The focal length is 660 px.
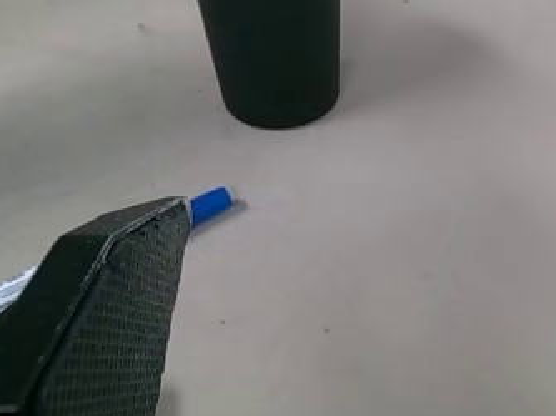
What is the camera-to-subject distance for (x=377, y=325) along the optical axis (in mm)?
227

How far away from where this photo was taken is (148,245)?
0.090m

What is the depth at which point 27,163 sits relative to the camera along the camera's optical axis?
1.075 feet

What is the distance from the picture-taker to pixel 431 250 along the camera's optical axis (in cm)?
24.9

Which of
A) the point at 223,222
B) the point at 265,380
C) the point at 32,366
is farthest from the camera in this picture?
the point at 223,222

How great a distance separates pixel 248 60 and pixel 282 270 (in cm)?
10.5

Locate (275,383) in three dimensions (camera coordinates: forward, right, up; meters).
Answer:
(0.216, 0.000, -0.057)

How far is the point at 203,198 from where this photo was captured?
0.923ft

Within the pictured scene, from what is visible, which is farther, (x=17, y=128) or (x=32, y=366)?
(x=17, y=128)

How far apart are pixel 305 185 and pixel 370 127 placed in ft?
0.168

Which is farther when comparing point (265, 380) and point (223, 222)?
point (223, 222)

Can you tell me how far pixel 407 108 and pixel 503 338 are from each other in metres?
0.145

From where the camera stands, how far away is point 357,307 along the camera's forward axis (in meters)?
0.235

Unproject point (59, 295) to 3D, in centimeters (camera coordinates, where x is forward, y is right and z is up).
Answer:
(7.0, -2.2, -0.9)

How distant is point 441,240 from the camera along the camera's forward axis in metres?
0.252

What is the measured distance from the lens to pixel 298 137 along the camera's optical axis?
31.7cm

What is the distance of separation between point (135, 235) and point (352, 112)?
0.255m

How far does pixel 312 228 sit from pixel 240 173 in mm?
51

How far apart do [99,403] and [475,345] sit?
0.545ft

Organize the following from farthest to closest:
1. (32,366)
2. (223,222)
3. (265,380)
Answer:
(223,222) → (265,380) → (32,366)

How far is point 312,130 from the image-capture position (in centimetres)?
32.0

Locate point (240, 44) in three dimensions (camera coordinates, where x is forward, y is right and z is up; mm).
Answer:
(299, -16, 74)
